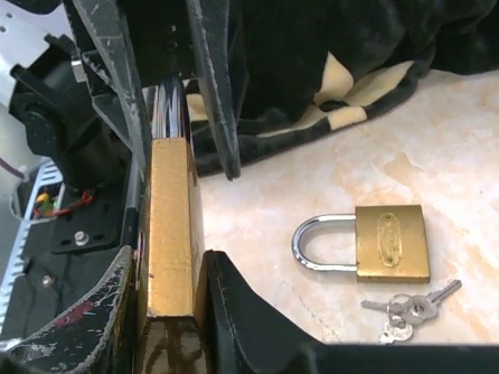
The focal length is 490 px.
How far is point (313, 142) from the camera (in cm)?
47.8
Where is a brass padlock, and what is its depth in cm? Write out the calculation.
Position in the image: (387, 225)
Edge pixels: (292, 244), (426, 244)
Size in pixels = 426 - 292 = 134 px
Real size ≈ 10.0 cm
Depth = focal length × real size / size in pixels = 490 × 10.0 / 134 = 36.6 cm
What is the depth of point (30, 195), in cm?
53.8
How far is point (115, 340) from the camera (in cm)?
8.4
